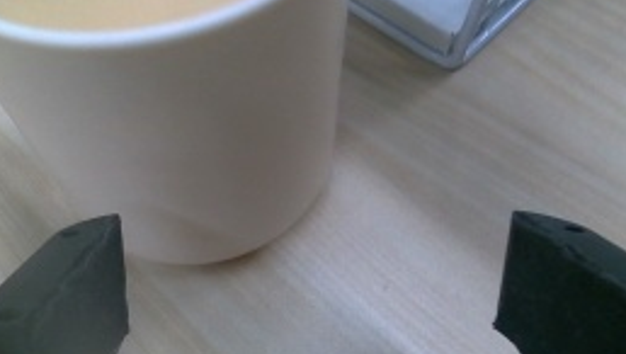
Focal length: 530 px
> the depth at the spot at (x=243, y=47)?
About 84 mm
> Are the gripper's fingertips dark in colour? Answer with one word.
Yes
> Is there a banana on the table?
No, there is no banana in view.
> I want to know how far the mug at (x=141, y=78) is from the camera.
About 81 mm
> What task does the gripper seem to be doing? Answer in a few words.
Reaching toward a cup
